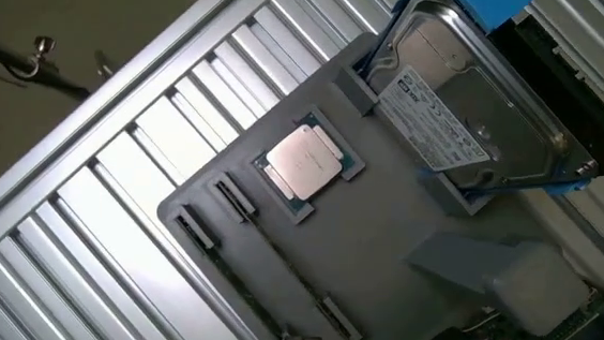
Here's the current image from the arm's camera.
**Question:** Suppose a cable pulls the ram at column 287, row 264 and the hard drive at column 465, row 104 toward the lens at the same speed. Does the ram at column 287, row 264 arrive first?
A: no B: yes
**Answer:** A

**Question:** Trimming the image upward from its lower edge, which of the hard drive at column 465, row 104 or the ram at column 287, row 264 is the first to be trimmed off?
A: the ram B: the hard drive
**Answer:** A

**Question:** The hard drive at column 465, row 104 would end up on which side, right or left, if the picture were turned through 360°?
A: right B: left
**Answer:** A

